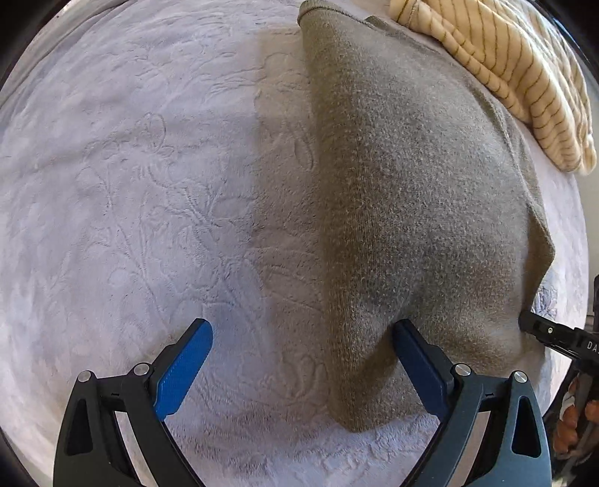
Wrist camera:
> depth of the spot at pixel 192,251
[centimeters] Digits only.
11.6
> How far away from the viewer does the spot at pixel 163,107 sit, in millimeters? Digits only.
114
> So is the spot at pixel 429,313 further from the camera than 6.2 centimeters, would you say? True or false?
True.
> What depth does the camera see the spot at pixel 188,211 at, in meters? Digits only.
0.116
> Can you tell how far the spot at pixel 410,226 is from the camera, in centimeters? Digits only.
10.5
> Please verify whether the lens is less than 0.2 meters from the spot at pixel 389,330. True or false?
True.
